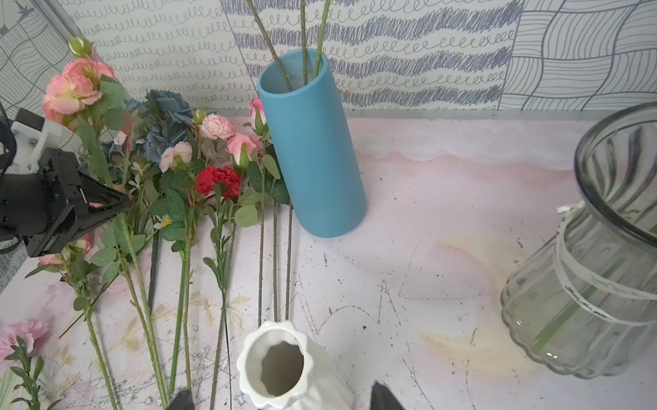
Is the spot at x=15, y=398 nearer the camera than the spot at x=146, y=160 is? yes
Please report the distance between the lens and the spot at x=555, y=44. No need to be exact. roughly 0.47 m
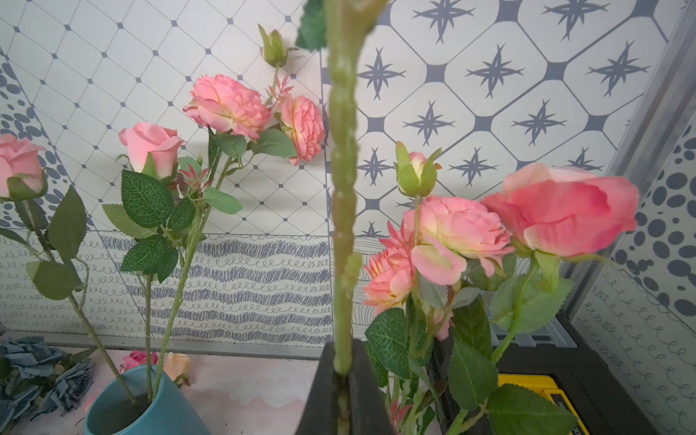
Is the spot at x=138, y=207 nearer the camera than the spot at x=386, y=320 is? no
Please report the distance between the lens and the spot at x=51, y=155. No need to be exact. roughly 0.38 m
